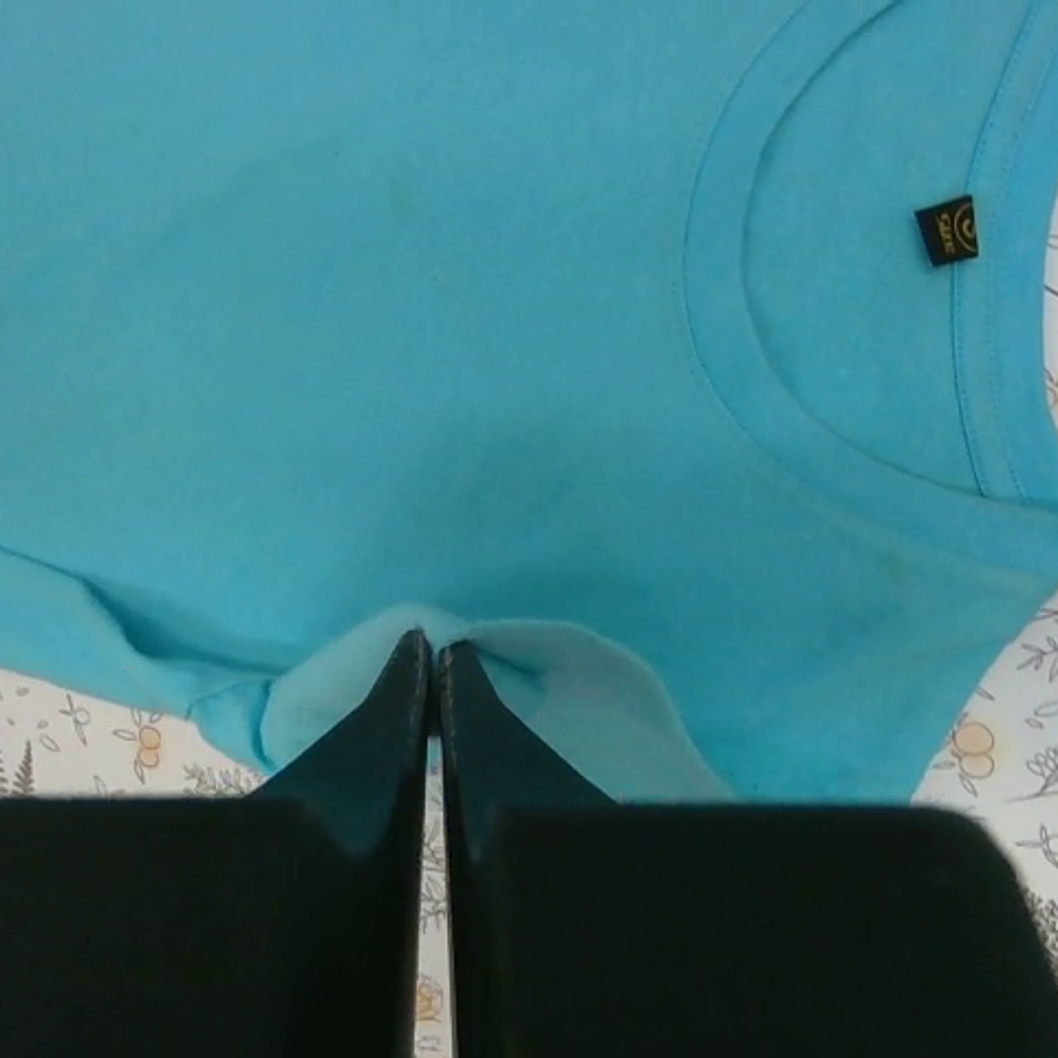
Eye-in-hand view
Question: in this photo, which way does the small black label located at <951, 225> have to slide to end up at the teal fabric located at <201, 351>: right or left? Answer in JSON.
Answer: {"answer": "left"}

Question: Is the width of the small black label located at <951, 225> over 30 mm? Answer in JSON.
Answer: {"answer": false}

